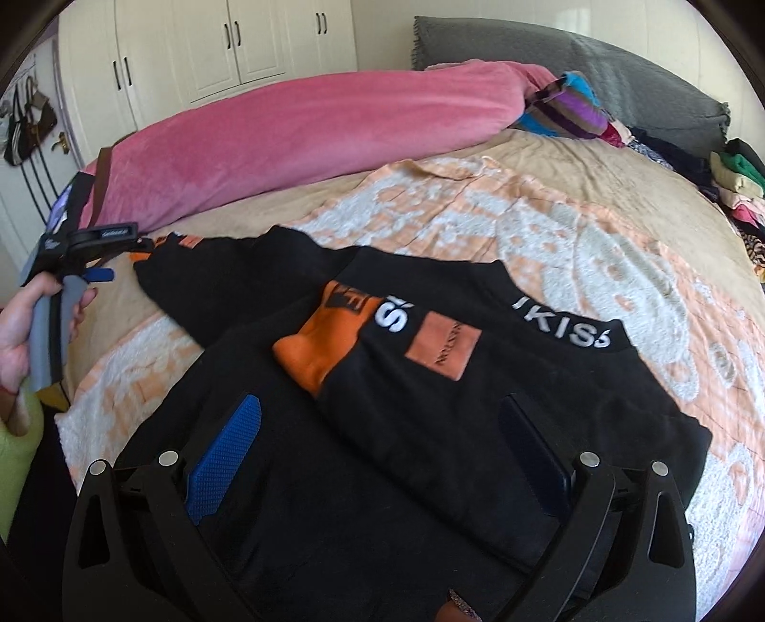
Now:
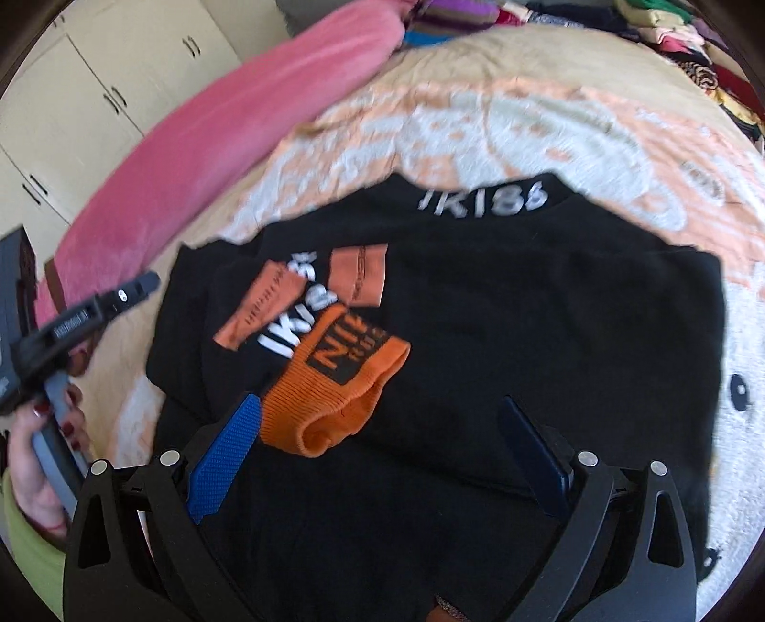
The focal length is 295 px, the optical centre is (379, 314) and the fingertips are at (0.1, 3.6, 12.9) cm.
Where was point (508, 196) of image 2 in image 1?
[584, 332]
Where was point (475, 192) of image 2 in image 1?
[561, 314]
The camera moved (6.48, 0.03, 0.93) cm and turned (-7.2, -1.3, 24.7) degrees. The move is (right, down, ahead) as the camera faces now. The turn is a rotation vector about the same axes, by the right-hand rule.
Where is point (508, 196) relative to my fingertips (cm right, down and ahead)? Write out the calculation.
Match in image 1: (584, 332)
Lens distortion: too large to triangulate
Depth by eye ≈ 17.5 cm
Right of the camera ≈ 8.7 cm
Down from the camera ≈ -8.0 cm
From the fingertips = (right, down, depth) − fingertips = (8.7, -8.0, 17.5) − (0.1, 3.6, 12.9) = (8.6, -11.6, 4.6) cm
Between the fingers? no
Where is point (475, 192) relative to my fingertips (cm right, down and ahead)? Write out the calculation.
Match in image 1: (561, 314)
Lens distortion: too large to triangulate
Depth by eye ≈ 18.6 cm
Right of the camera ≈ 6.7 cm
Down from the camera ≈ -8.6 cm
From the fingertips = (right, down, depth) − fingertips = (6.7, -8.6, 18.6) − (0.1, 3.6, 12.9) = (6.6, -12.2, 5.7) cm
Between the fingers? no
